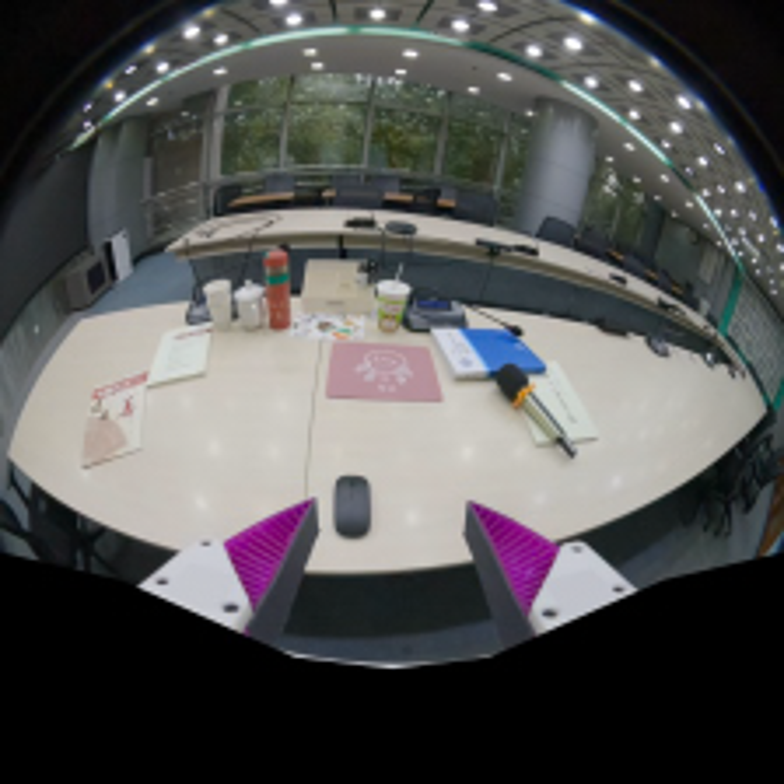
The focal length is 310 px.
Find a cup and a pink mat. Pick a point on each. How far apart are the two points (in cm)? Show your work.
Cup: at (393, 309), depth ~ 80.0 cm
Pink mat: at (386, 369), depth ~ 74.1 cm
Offset in the image plane ~ 16.5 cm
Depth offset = 80.0 - 74.1 = 5.9 cm
Distance = sqrt(offset in the image plane**2 + depth offset**2) = sqrt(16.5**2 + 5.9**2) = 17.5 cm
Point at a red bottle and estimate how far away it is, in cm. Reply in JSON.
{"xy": [278, 292], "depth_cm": 74.8}
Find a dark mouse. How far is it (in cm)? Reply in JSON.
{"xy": [351, 505], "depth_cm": 44.4}
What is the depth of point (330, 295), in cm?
89.9
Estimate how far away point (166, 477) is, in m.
0.440
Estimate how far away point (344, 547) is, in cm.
41.9
